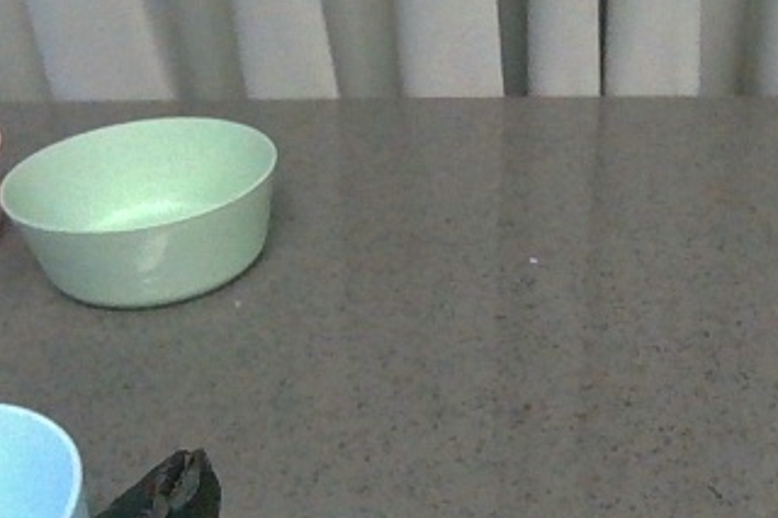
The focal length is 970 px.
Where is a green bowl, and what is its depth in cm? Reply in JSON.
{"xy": [164, 234], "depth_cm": 38.3}
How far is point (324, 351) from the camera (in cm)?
38.3
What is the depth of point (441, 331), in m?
0.395
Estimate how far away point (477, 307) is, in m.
0.411
